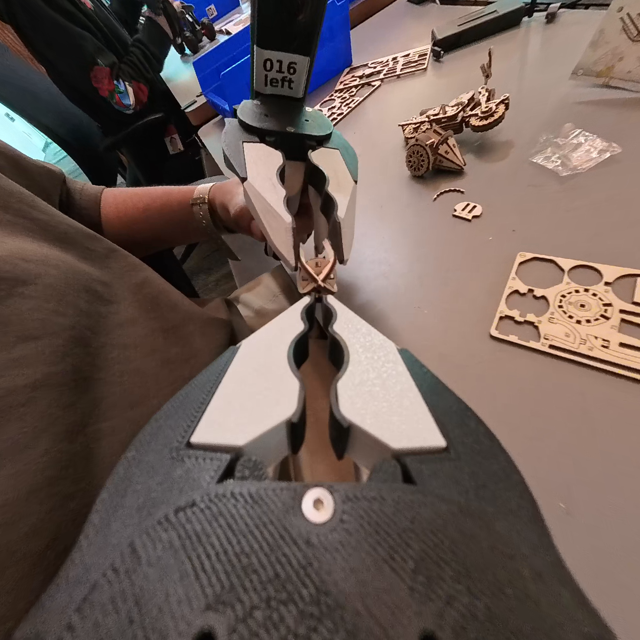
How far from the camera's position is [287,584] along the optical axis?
41 mm

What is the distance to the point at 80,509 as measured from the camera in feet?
0.477

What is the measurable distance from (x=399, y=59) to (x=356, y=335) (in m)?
0.646

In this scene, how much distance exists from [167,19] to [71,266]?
1.086 m

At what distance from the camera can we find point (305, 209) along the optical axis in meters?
0.232

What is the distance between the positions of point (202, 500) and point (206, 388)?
0.033 meters

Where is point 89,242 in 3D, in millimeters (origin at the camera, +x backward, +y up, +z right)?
(-242, 69, -208)

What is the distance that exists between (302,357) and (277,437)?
40mm

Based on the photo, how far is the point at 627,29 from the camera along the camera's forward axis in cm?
26.9

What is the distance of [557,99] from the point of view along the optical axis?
1.062 ft

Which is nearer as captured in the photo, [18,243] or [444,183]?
[18,243]

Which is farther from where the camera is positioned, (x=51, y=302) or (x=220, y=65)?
(x=220, y=65)

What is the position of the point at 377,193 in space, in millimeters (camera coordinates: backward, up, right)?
(-346, 163, 74)

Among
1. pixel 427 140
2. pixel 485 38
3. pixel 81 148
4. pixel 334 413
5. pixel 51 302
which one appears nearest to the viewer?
pixel 334 413

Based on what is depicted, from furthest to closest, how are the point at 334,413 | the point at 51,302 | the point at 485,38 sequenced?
the point at 485,38
the point at 51,302
the point at 334,413

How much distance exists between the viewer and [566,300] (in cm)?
21.1

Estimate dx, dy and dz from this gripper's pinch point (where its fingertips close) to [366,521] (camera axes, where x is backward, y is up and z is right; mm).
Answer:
(105, -50, 8)

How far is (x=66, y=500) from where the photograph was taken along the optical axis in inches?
5.57

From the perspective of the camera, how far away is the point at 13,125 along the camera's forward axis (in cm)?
345.3

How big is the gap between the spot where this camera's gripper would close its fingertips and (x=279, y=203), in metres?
0.058

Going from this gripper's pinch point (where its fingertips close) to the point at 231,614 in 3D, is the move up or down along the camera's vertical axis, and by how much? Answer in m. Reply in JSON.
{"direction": "down", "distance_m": 0.056}

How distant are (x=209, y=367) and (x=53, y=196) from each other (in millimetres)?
321

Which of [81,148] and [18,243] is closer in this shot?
[18,243]

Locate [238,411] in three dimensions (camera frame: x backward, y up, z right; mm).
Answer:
(-72, -25, -22)

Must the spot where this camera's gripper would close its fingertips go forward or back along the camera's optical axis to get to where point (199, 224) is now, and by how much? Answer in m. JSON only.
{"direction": "forward", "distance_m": 0.150}

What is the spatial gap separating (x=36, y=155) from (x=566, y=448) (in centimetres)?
552.0

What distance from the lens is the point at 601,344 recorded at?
189 mm
